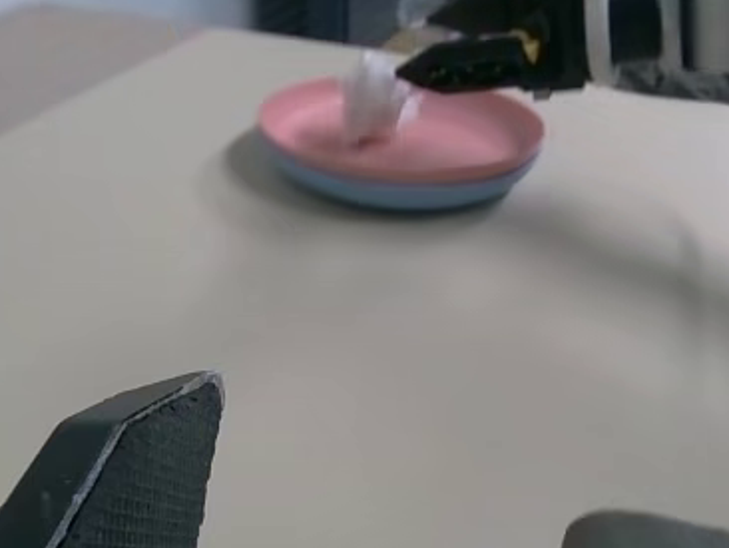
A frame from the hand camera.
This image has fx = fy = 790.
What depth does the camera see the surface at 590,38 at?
0.405 metres.
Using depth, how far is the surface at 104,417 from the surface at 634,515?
0.202 metres.
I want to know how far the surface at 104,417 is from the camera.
0.079 metres.
